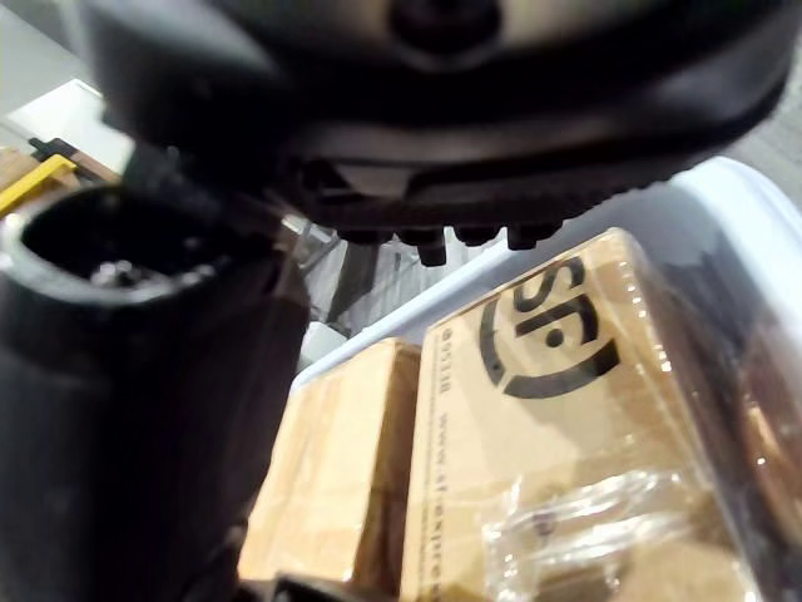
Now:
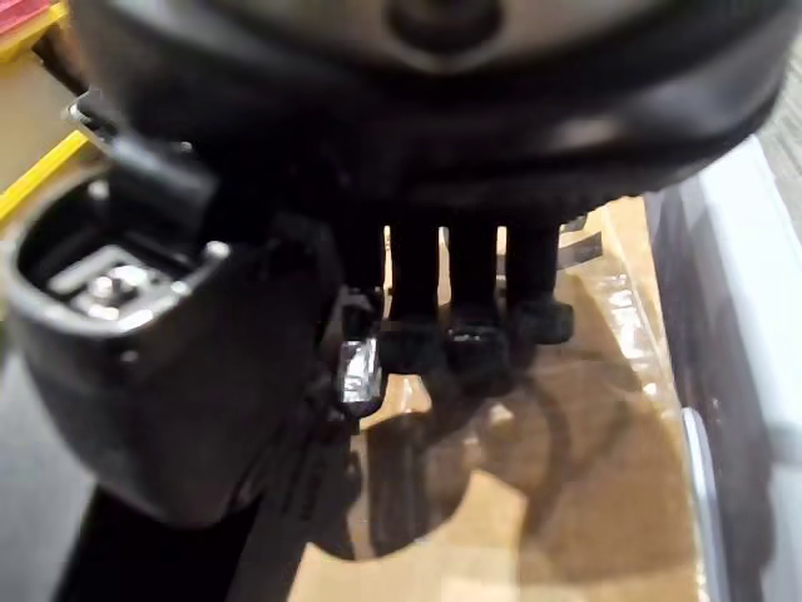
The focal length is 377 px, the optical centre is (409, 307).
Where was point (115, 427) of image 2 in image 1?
on the gripper
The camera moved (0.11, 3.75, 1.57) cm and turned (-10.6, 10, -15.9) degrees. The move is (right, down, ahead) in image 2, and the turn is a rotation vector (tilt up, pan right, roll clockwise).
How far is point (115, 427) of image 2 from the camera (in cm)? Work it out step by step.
Same point in image 1: it moves with the camera, so can't triangulate
Depth by eye ≈ 4.5 cm
